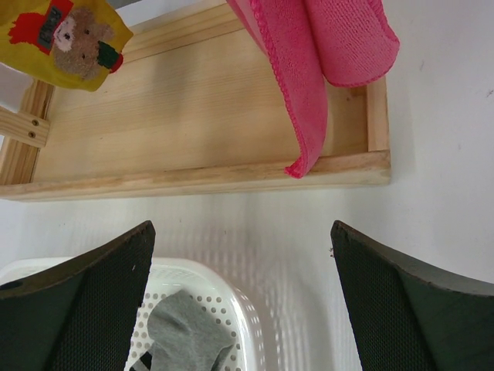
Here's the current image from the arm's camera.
Right or left: which way to slide the gripper toward the grey sock near 191,343? Tell me briefly.
Looks like left.

